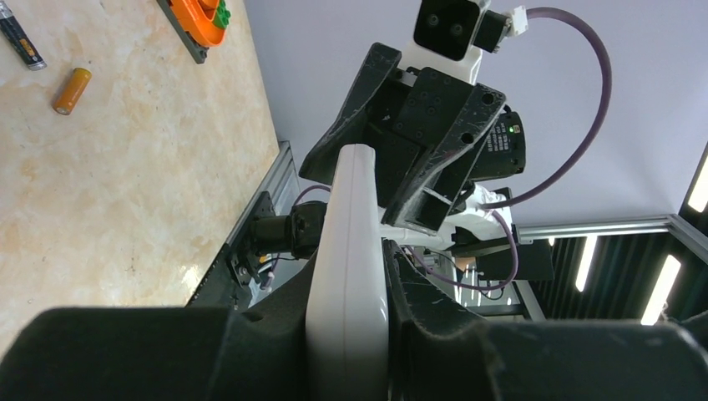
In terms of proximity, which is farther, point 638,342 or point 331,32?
point 331,32

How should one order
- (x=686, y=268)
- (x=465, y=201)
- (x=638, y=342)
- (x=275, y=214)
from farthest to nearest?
(x=686, y=268)
(x=275, y=214)
(x=465, y=201)
(x=638, y=342)

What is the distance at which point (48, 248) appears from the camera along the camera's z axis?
0.834ft

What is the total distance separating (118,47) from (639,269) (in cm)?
342.5

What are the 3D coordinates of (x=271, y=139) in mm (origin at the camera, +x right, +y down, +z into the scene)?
(-184, -128, 752)

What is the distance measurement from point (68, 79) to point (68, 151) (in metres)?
0.06

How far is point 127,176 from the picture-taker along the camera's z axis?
33.5cm

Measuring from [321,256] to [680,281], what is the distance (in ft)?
10.20

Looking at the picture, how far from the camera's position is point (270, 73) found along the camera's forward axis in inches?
30.32

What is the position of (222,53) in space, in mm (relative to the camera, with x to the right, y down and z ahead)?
(-211, -225, 549)

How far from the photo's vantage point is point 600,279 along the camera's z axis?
3.08m

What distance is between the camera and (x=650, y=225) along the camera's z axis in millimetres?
901

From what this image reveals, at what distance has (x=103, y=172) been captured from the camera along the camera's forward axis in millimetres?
307

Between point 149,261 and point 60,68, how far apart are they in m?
0.18

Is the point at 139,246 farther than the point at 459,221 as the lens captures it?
No

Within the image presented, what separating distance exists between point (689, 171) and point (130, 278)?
43.64 inches

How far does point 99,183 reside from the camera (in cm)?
30.2

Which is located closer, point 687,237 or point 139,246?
point 139,246

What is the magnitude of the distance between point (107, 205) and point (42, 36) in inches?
5.28

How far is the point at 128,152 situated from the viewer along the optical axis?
1.106ft

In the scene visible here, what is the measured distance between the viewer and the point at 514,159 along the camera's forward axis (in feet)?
1.01

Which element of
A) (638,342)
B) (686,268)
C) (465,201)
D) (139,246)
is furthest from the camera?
(686,268)

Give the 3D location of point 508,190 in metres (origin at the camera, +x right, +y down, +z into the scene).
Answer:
(0.234, -0.015, 0.567)
